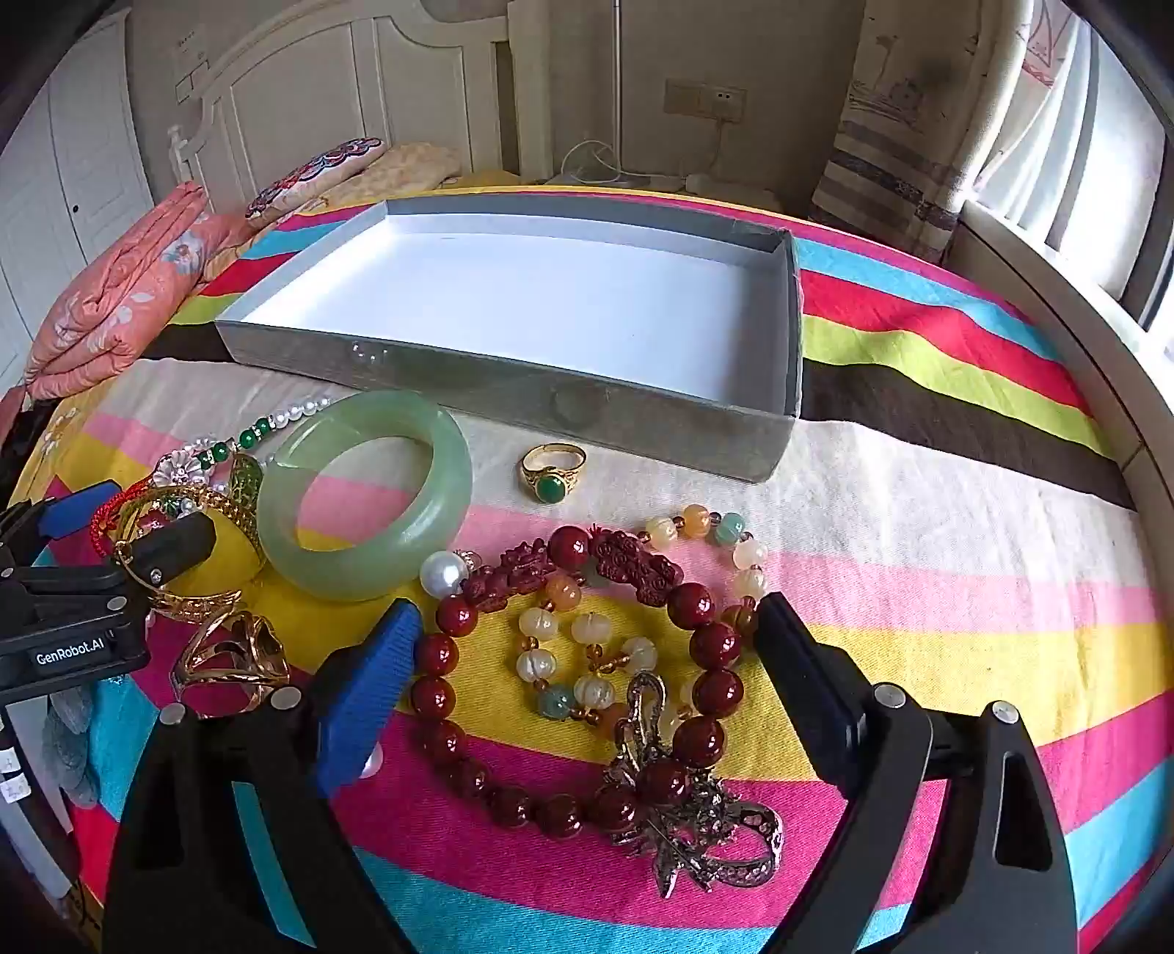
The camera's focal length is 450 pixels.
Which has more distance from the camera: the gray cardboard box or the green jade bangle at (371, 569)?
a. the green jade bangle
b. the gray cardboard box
b
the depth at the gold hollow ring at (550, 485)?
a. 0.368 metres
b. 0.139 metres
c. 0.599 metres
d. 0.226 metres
b
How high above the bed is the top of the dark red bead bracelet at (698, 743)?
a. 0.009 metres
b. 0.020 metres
b
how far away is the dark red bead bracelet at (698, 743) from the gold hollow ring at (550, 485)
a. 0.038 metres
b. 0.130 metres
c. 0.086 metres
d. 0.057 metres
c
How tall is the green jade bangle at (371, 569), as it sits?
0.019 metres.
